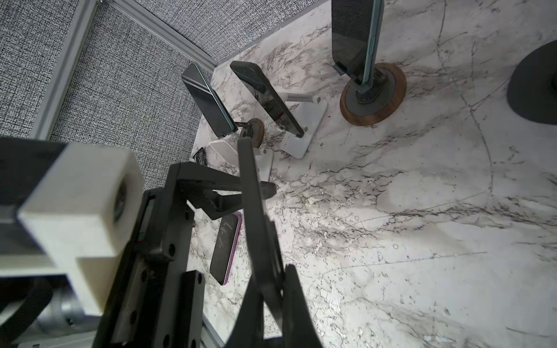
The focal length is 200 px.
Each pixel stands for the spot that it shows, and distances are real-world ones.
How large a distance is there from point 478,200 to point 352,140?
0.15m

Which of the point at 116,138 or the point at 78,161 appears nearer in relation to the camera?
the point at 78,161

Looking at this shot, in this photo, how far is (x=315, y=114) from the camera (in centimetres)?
35.8

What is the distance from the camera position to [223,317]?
40.8cm

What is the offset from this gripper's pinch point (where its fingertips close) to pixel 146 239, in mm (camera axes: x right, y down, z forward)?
(-79, -7, 32)

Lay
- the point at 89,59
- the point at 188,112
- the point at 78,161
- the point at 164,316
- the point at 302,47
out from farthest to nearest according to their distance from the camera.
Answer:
the point at 188,112, the point at 89,59, the point at 302,47, the point at 164,316, the point at 78,161

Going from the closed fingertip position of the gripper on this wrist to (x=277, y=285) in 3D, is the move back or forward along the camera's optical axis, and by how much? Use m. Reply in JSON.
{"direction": "back", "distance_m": 0.029}

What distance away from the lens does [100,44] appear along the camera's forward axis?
60.5cm

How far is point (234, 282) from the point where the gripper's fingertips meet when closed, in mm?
372

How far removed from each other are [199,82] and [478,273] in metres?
0.47

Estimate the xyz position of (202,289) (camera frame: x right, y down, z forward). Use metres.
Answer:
(-0.055, 0.094, 0.160)

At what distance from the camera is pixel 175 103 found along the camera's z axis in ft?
2.53

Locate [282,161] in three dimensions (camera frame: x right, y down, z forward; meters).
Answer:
(0.025, -0.011, 0.401)

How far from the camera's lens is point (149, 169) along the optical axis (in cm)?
72.7

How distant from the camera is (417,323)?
20.5 cm

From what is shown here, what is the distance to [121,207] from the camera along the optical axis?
0.244ft

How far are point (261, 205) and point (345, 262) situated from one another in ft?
0.82

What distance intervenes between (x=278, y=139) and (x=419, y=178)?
26.1 centimetres

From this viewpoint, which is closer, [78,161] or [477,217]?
[78,161]

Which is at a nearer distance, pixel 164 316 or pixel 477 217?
pixel 164 316

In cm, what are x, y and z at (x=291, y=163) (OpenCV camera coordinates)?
(4.1, -0.6, 38.3)

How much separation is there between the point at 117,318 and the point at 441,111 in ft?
1.13

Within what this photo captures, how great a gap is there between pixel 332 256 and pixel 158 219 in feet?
0.79

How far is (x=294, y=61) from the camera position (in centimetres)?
45.1

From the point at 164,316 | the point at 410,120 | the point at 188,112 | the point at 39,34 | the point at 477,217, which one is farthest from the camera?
the point at 188,112

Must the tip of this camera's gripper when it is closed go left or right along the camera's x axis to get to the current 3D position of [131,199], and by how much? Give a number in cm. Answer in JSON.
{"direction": "left", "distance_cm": 5.7}

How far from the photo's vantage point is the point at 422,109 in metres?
0.25
